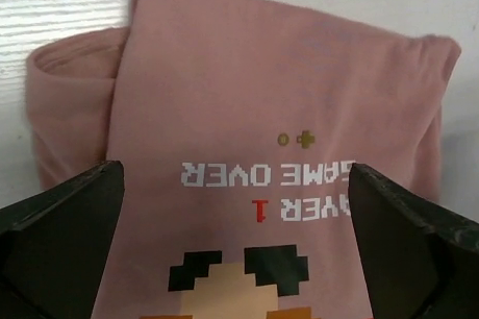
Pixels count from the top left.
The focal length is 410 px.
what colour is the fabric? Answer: dusty pink
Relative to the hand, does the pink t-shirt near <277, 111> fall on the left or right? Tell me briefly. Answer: Right for the pink t-shirt near <277, 111>.
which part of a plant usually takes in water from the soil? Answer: the roots
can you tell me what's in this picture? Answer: a folded piece of pink fabric with a pixel-style game print lies on a pale surface, with dark gripper fingers at both sides.
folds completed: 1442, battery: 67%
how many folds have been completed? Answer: 1442 folds
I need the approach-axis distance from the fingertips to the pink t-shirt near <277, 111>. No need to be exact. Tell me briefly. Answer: About 8 cm.
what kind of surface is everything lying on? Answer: it's lying on a pale, whitish surface.
